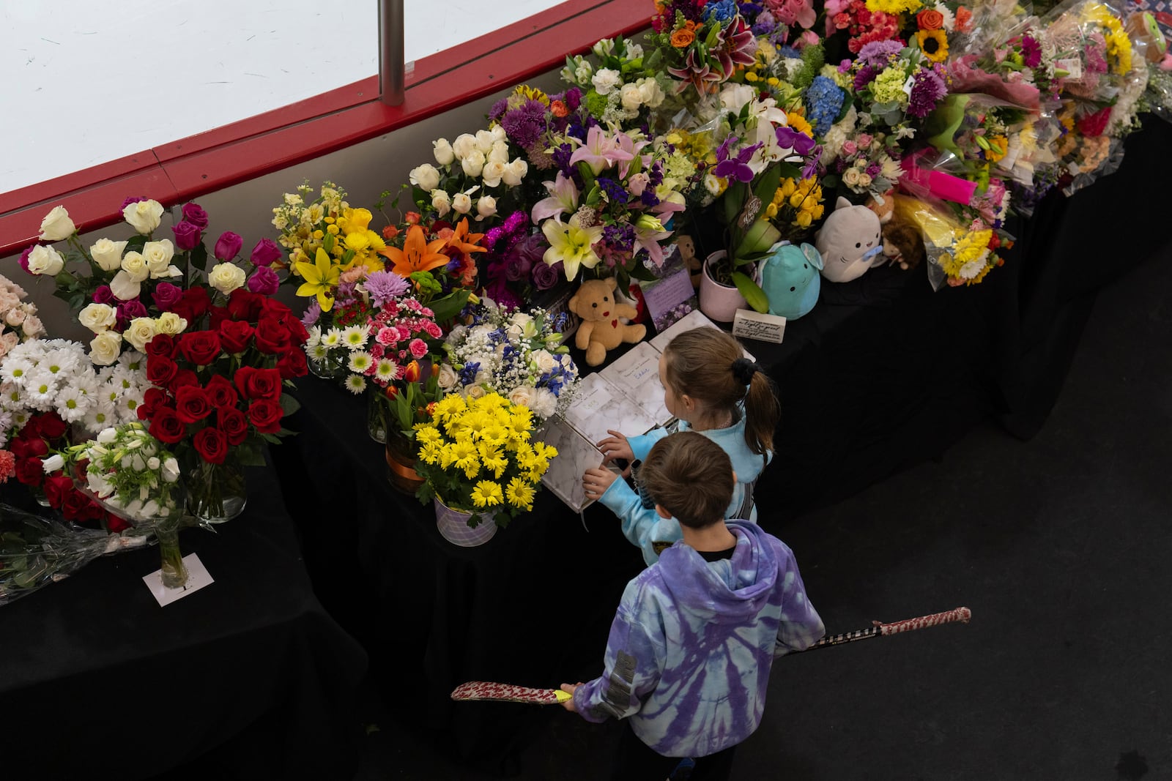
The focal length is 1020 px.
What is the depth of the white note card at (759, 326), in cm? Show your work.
Opposite edges: (733, 322), (784, 331)
True size ≈ 13.3 cm
Apparent size = √((784 − 733)² + (331 − 322)²) = 52 px
Distance from the camera = focal length × true size / apparent size = 1020 × 13.3 / 52 = 260.9 cm
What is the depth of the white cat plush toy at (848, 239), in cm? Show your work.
Opposite edges: (844, 197), (844, 282)
True size ≈ 22.7 cm
Apparent size = 282 − 197 = 85 px
Distance from the camera = focal length × true size / apparent size = 1020 × 22.7 / 85 = 272.4 cm
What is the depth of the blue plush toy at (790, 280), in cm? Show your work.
Opposite edges: (788, 241), (788, 320)
True size ≈ 20.2 cm
Apparent size = 320 − 241 = 79 px
Distance from the camera = focal length × true size / apparent size = 1020 × 20.2 / 79 = 260.8 cm
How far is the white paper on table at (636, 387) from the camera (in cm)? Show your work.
Opposite edges: (610, 364), (671, 417)
True size ≈ 19.5 cm
Apparent size = √((671 − 610)² + (417 − 364)²) = 81 px
Distance from the camera = focal length × true size / apparent size = 1020 × 19.5 / 81 = 245.6 cm
